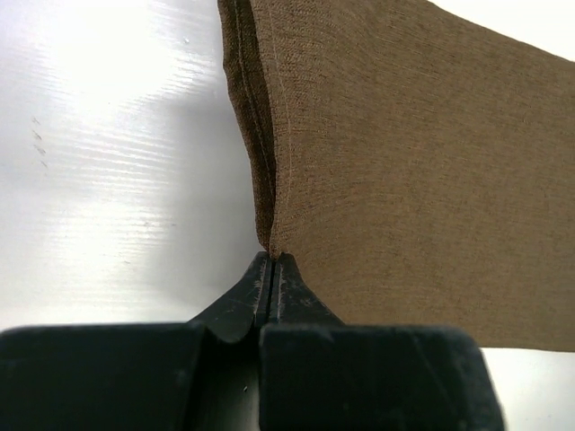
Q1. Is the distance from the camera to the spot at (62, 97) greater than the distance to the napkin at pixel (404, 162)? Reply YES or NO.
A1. NO

